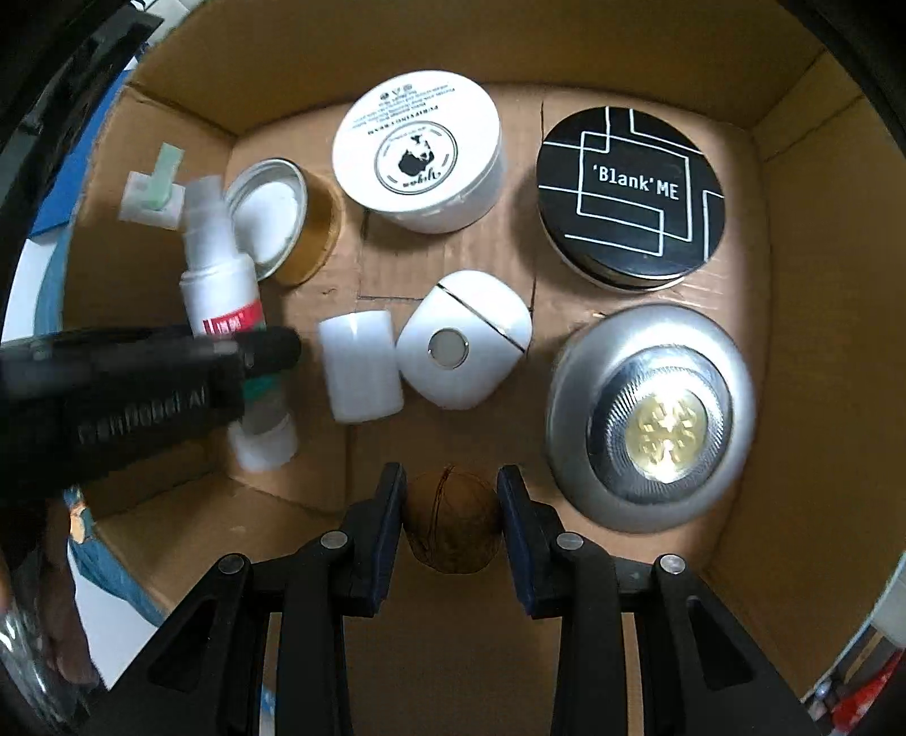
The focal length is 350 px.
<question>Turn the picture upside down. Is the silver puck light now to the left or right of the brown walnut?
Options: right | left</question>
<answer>left</answer>
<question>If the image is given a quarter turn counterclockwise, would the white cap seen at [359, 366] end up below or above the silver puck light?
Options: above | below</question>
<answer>below</answer>
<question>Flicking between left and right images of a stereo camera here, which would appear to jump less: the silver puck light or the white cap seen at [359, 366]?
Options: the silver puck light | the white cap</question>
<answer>the white cap</answer>
